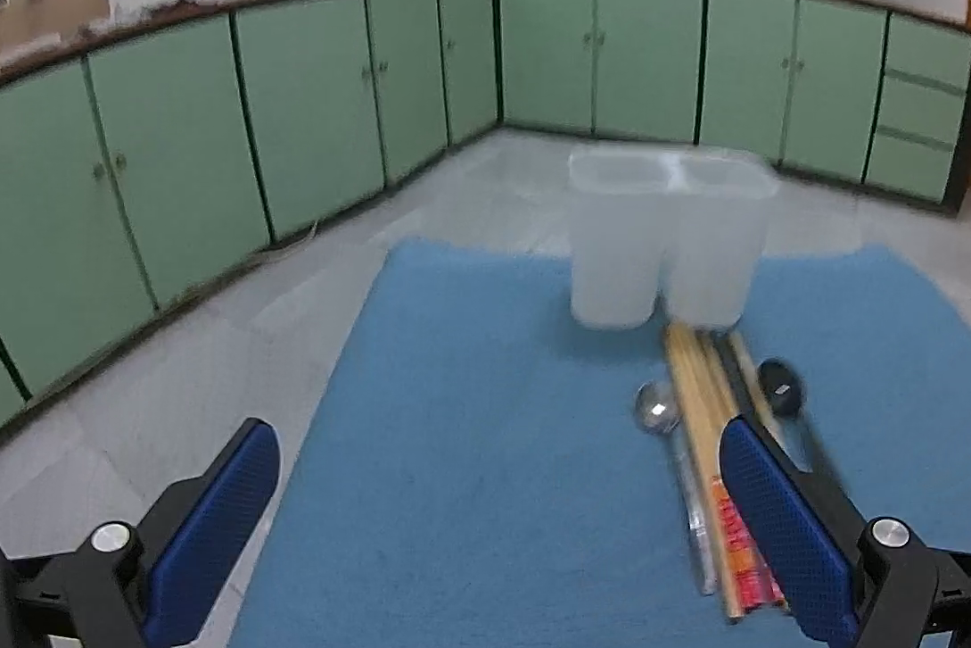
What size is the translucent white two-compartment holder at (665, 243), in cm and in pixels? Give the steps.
Real size ≈ 13.1 cm
Edge pixels: (674, 150), (674, 319)
Size in the image = 319 - 150 = 169 px
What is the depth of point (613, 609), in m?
0.224
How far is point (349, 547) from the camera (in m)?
0.259
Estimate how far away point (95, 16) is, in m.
1.034
